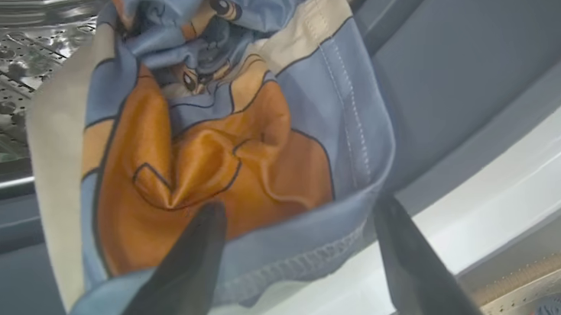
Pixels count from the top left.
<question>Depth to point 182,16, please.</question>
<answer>5.9 inches</answer>
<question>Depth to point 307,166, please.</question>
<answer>5.3 inches</answer>
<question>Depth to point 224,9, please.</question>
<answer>6.1 inches</answer>
